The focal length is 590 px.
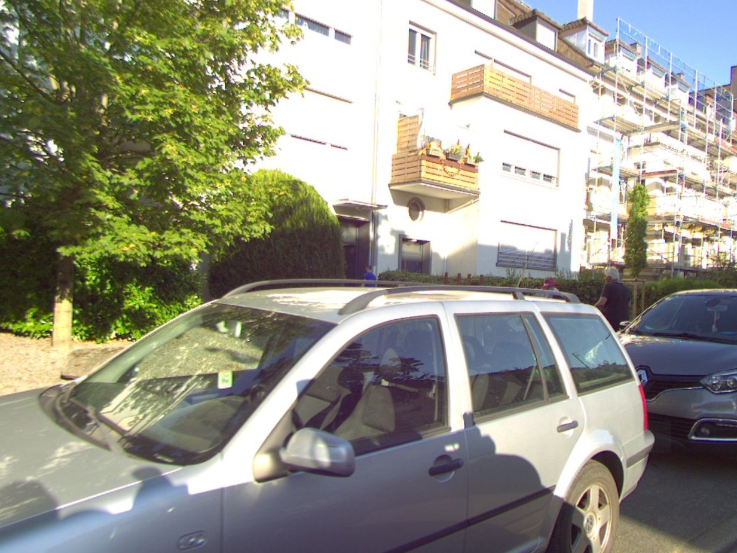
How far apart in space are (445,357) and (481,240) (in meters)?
16.2

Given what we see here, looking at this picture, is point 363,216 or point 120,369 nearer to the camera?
point 120,369

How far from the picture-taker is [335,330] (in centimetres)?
219

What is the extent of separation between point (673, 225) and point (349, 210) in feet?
60.6

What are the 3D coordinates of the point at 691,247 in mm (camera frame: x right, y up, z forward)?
(16147, 1401, 29787)

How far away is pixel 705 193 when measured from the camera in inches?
1231

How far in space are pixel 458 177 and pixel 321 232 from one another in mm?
7184

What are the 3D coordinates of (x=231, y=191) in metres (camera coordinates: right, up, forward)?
(-1.97, 1.17, 8.58)

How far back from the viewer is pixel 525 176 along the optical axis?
20732 millimetres

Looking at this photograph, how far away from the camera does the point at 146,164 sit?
7278mm

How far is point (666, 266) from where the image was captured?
2872cm

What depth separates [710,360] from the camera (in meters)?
5.07

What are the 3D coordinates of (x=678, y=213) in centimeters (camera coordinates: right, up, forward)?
(1339, 262, 2587)

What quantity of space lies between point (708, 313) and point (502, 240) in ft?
41.5

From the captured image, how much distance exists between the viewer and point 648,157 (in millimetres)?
28333

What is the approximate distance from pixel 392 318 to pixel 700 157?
3344cm

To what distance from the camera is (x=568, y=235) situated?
74.4 ft

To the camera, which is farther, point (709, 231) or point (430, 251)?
point (709, 231)

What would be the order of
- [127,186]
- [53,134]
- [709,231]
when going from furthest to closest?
[709,231] > [127,186] > [53,134]

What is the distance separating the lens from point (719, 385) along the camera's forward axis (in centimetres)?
501

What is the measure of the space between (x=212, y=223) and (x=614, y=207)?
2145 cm

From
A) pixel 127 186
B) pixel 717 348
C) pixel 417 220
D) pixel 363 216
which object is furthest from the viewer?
pixel 417 220

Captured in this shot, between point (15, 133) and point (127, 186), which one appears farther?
point (127, 186)
